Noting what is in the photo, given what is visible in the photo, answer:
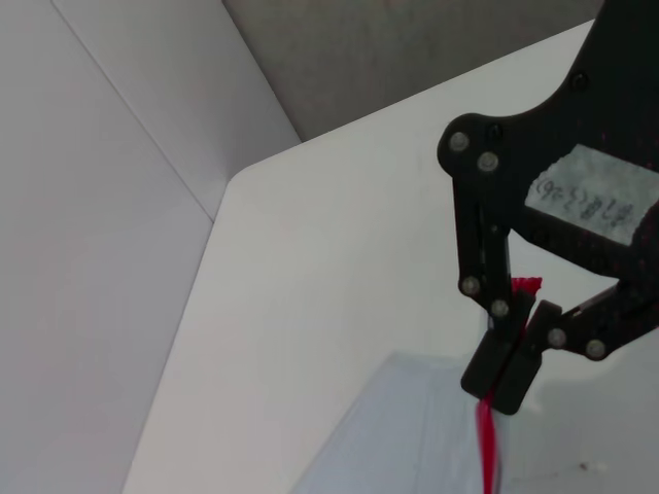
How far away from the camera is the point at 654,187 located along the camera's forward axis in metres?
0.085

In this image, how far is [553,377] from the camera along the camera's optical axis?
0.291m

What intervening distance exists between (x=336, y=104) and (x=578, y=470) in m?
0.591

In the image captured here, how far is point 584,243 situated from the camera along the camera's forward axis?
0.089 meters

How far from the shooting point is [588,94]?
0.085 m

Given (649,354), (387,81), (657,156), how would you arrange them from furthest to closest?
(387,81), (649,354), (657,156)

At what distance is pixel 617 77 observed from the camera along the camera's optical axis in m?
0.084

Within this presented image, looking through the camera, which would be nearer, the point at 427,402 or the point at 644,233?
the point at 644,233

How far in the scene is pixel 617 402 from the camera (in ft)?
0.863

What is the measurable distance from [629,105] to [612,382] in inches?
8.58

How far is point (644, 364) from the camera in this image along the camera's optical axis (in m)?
0.266

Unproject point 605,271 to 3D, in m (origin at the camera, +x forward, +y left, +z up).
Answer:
(0.090, -0.040, -0.003)

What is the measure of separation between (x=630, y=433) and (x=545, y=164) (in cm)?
20.5

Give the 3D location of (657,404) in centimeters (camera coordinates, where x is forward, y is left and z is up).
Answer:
(25.1, -13.3, -6.2)

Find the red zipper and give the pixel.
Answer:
(487,443)

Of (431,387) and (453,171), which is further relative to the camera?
(431,387)

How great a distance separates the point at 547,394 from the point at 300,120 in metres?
0.579

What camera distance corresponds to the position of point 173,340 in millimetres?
484
